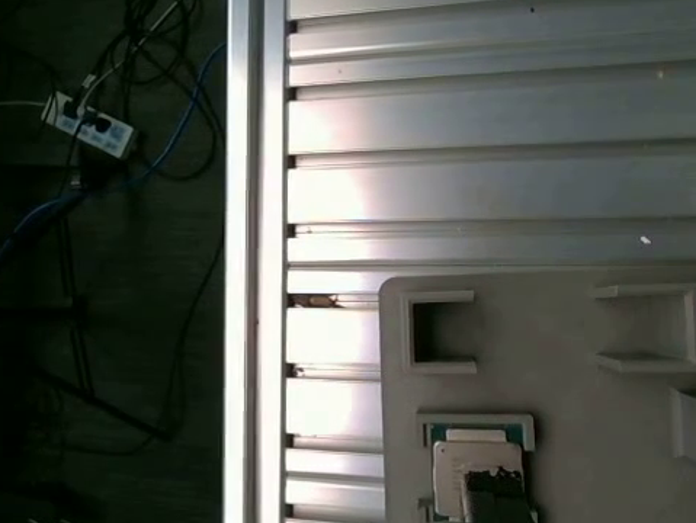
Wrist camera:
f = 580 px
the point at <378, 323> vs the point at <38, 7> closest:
the point at <378, 323>
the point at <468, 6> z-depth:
12 in
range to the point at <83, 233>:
47 in
